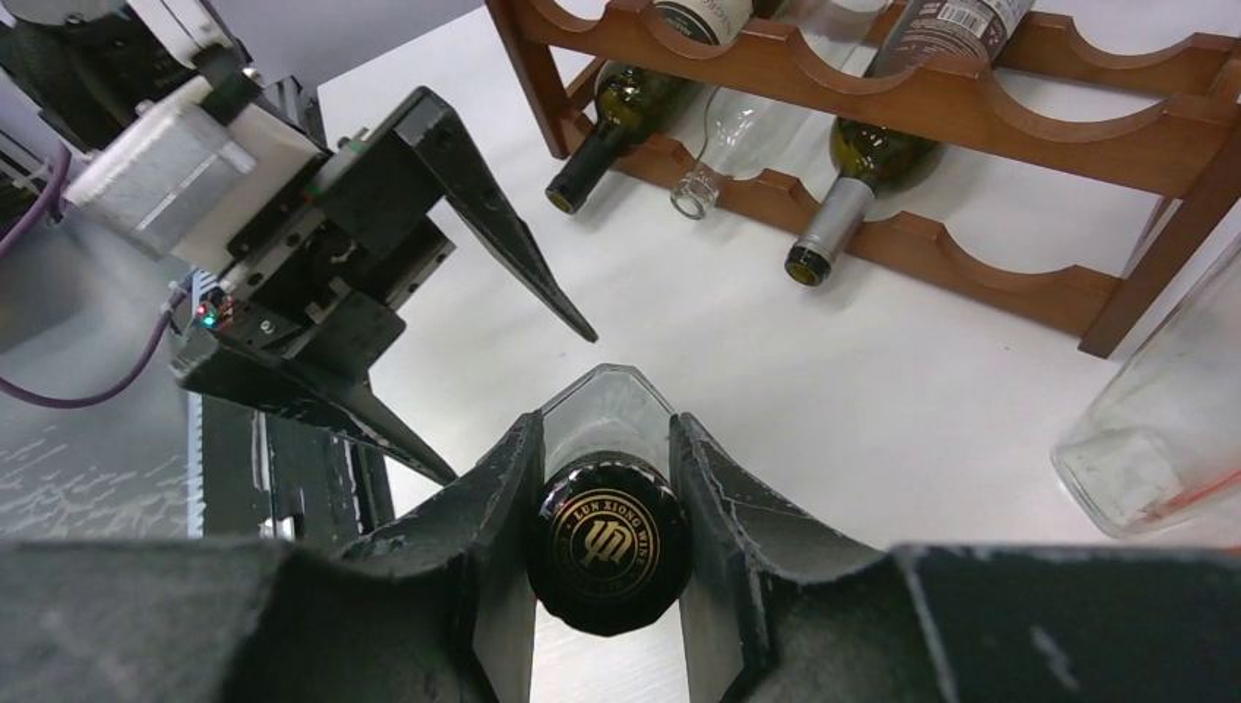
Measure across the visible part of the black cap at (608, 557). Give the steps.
Real size ≈ 3.0 cm
Endpoints: (608, 451), (608, 634)
Apparent size = 634 - 451 = 183 px
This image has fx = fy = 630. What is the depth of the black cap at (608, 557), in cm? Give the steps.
Depth = focal length × real size / apparent size = 630 × 3.0 / 183 = 10.3 cm
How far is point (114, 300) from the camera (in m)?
0.602
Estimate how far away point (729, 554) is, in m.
0.071
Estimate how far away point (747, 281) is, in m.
0.438
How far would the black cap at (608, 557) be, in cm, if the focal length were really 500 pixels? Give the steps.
Depth = focal length × real size / apparent size = 500 × 3.0 / 183 = 8.2 cm
